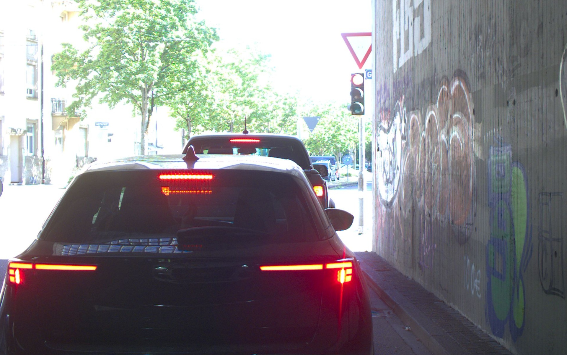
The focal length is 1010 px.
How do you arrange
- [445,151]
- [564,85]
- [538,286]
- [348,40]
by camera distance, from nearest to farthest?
1. [564,85]
2. [538,286]
3. [445,151]
4. [348,40]

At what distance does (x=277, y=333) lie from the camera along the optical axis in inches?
167

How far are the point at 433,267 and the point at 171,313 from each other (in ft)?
23.4

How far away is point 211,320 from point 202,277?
0.18m

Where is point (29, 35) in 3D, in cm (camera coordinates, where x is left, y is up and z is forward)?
(1437, 786, 5779)

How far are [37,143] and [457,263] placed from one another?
2047 inches

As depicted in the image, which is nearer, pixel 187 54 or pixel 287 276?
pixel 287 276

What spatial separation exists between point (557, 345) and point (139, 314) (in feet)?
10.5

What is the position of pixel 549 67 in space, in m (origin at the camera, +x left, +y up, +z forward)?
(-1.75, 0.69, 6.60)

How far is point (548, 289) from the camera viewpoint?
6.64 meters

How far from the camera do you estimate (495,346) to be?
7830 mm

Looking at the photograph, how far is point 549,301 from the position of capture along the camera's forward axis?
6559mm

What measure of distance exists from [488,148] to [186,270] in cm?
459

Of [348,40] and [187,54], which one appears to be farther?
[187,54]

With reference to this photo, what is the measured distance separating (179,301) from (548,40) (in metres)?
3.52

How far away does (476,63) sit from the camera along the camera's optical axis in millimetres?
8807

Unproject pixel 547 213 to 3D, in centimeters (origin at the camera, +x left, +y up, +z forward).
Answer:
(-176, -26, 667)

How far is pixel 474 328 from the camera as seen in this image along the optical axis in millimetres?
8678

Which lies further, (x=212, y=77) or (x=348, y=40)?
(x=212, y=77)

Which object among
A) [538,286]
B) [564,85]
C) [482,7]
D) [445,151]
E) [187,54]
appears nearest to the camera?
[564,85]

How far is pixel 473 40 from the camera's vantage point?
8966 mm

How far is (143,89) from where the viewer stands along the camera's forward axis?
63961 millimetres

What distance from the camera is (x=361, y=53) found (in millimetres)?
19656
